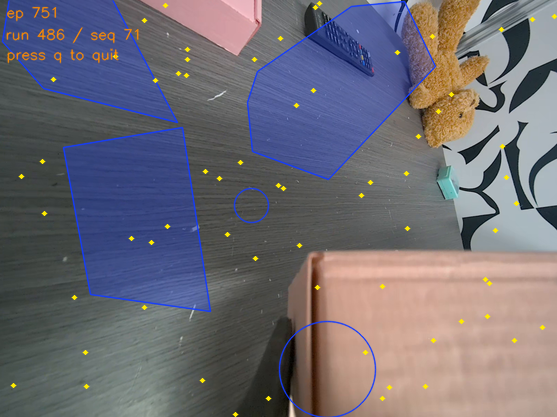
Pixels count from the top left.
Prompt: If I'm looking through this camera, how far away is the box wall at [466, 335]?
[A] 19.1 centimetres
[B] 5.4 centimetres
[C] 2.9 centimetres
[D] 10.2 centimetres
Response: [B]

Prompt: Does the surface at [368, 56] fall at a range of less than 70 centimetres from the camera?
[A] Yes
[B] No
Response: [A]

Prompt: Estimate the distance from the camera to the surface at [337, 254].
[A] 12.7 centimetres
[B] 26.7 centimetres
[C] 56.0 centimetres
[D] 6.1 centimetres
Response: [D]

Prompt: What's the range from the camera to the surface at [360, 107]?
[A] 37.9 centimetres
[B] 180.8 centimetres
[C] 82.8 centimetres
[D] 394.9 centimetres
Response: [A]

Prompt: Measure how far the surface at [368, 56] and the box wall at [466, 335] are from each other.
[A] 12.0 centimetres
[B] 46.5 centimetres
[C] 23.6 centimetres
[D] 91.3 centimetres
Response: [B]

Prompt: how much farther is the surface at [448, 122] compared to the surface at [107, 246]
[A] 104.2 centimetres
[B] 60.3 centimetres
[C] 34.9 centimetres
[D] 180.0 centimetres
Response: [C]

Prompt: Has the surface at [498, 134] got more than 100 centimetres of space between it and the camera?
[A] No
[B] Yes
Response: [A]

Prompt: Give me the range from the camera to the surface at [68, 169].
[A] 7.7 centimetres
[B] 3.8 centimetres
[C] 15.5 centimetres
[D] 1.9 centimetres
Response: [C]

